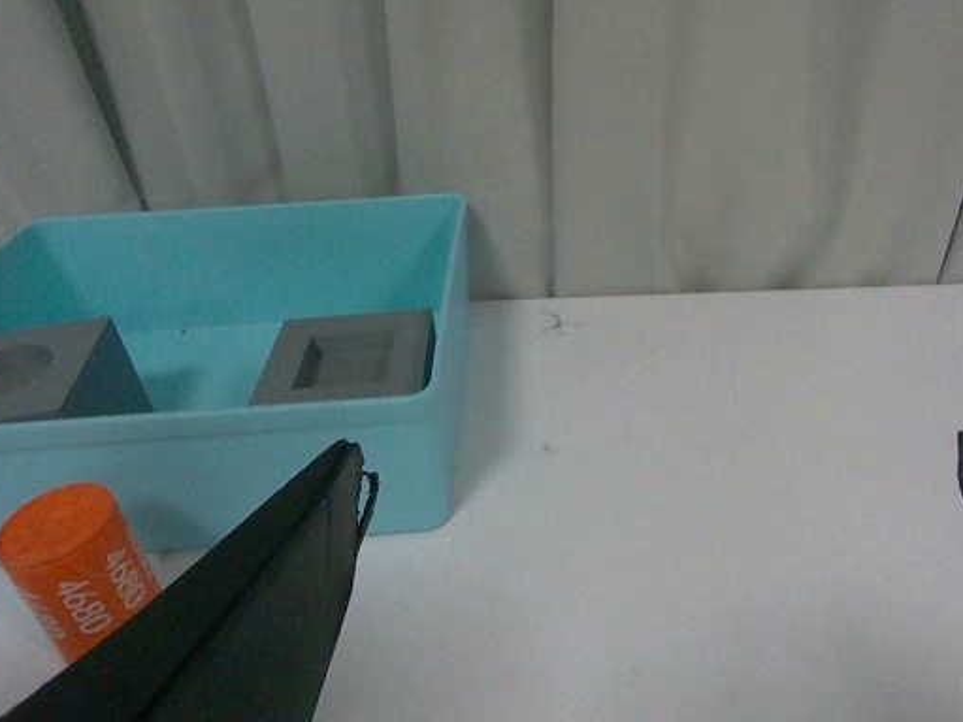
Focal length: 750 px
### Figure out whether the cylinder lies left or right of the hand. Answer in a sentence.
I'd say left.

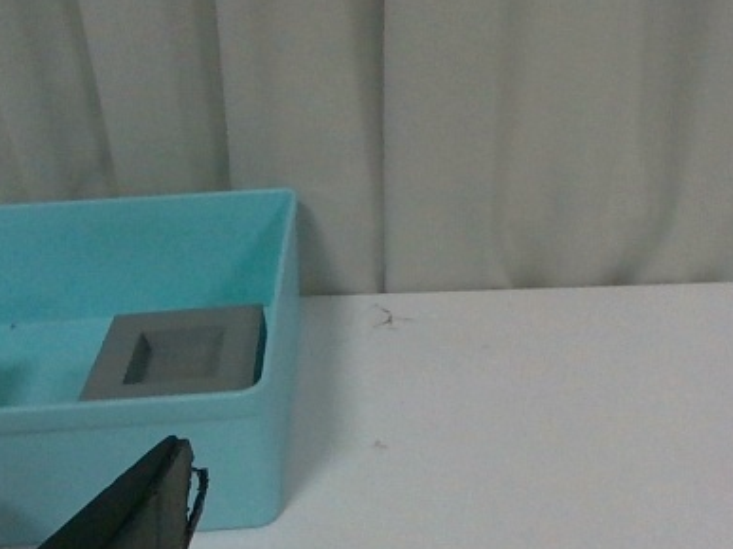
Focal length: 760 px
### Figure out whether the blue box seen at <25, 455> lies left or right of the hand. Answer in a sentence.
I'd say left.

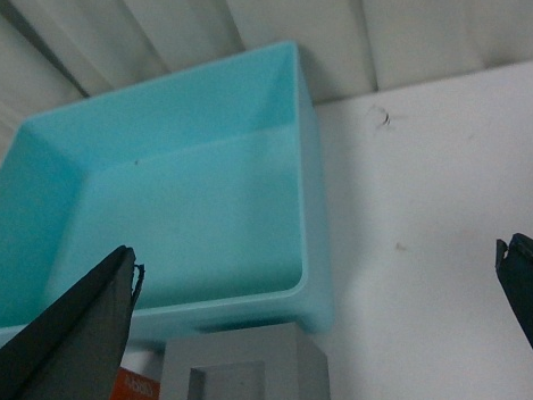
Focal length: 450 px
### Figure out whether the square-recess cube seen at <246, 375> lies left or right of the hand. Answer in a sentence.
I'd say left.

